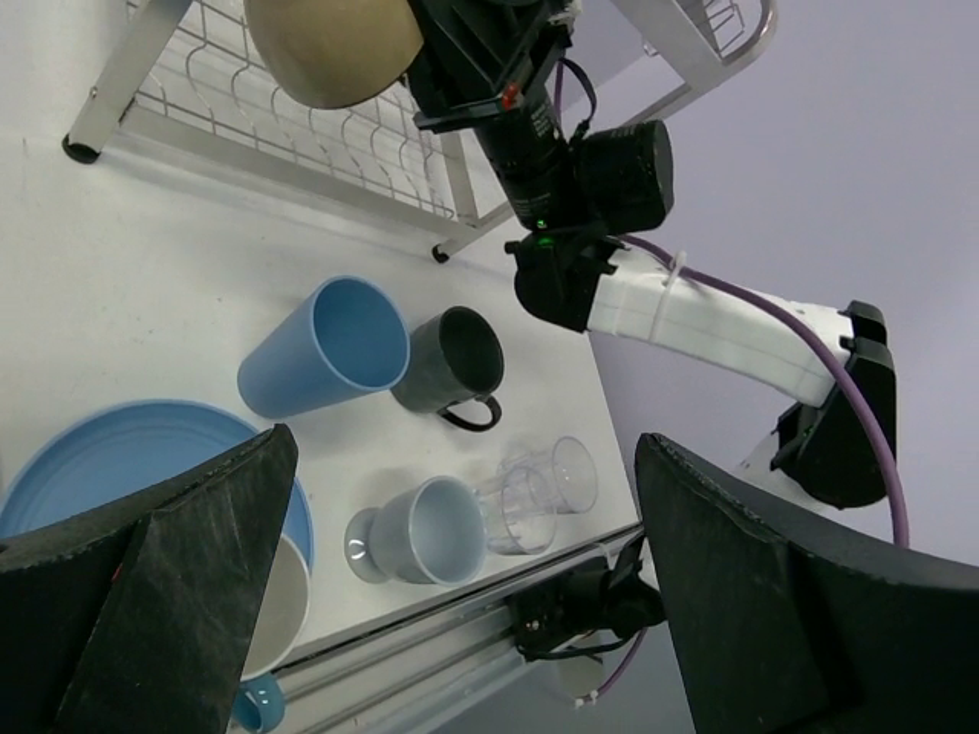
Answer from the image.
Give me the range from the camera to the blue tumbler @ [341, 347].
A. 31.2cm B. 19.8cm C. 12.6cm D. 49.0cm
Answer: D
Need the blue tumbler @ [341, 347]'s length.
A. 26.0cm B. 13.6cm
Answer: B
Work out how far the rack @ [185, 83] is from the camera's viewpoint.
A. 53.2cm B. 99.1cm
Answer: A
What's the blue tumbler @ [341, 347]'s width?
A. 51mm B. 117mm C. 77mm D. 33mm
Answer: C
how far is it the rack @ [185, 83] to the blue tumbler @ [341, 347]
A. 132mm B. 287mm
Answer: B
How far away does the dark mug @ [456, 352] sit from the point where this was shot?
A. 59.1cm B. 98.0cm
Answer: A
